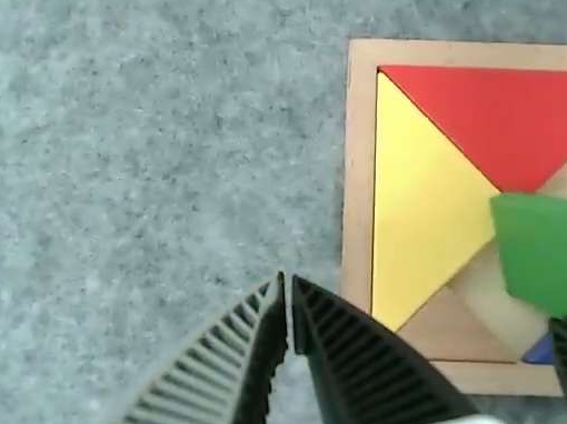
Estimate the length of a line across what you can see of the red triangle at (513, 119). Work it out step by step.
Actual size ≈ 4.3 cm
Edge pixels: (511, 190), (516, 69)
Size in pixels = √((516 − 511)² + (190 − 69)²) = 121 px
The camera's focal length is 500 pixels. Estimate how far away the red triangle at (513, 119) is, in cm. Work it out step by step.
Distance from the camera = focal length × actual size ÷ size in pixels = 500 × 4.3 ÷ 121 = 17.8 cm
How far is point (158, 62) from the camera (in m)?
0.184
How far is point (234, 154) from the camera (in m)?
0.182
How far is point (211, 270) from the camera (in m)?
0.178
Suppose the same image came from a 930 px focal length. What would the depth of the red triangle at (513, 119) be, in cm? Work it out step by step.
Distance from the camera = focal length × actual size ÷ size in pixels = 930 × 4.3 ÷ 121 = 33.0 cm
